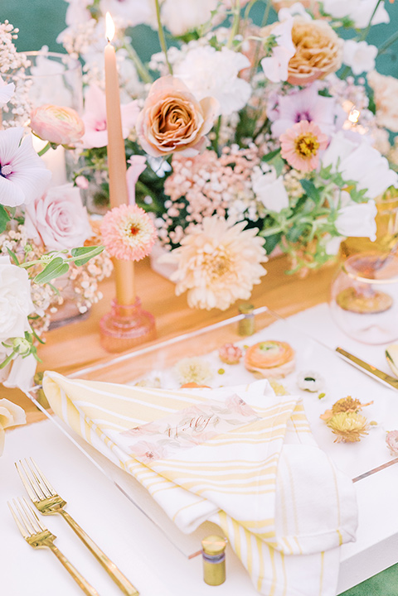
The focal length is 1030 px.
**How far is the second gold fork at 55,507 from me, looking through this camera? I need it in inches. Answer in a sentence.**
From the viewpoint of this photo, the second gold fork at 55,507 is 37.7 inches away.

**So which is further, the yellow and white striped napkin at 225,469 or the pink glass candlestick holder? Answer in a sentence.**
For the yellow and white striped napkin at 225,469 versus the pink glass candlestick holder, the deeper object is the pink glass candlestick holder.

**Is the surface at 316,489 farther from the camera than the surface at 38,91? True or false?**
False.

